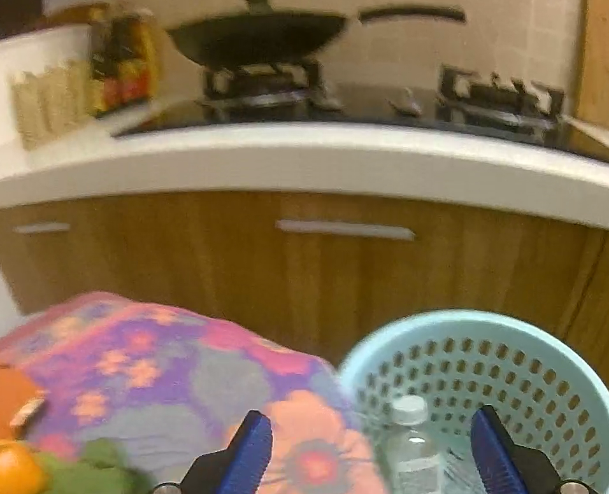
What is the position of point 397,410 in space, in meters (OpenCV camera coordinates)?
(0.097, 0.175, 0.385)

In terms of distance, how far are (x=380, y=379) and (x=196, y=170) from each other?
0.981 ft

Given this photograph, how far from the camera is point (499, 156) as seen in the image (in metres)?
0.348

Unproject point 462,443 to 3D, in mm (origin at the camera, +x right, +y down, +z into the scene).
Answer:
(206, 258, 439)

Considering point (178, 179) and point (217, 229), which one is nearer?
point (178, 179)

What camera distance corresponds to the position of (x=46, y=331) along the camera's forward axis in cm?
32.2

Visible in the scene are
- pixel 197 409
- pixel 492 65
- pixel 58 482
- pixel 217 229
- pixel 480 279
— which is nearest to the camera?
pixel 58 482

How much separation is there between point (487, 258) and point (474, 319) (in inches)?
2.96

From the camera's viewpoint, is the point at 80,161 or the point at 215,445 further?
the point at 80,161

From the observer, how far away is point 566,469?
0.942 feet

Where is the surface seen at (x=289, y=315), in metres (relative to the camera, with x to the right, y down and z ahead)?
(-0.020, 0.090, 0.515)

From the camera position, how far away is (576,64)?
0.702 metres

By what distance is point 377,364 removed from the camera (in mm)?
362

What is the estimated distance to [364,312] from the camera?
484 mm

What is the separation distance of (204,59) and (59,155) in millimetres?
278

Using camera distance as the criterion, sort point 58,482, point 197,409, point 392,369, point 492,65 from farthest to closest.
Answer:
point 492,65
point 392,369
point 197,409
point 58,482

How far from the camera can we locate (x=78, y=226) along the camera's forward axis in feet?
1.690

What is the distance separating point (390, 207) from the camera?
1.322ft

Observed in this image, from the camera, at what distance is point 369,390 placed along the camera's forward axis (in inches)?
14.22

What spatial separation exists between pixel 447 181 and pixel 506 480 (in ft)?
1.070

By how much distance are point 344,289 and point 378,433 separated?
17.6 cm

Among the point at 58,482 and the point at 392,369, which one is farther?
the point at 392,369

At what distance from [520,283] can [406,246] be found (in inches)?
5.73
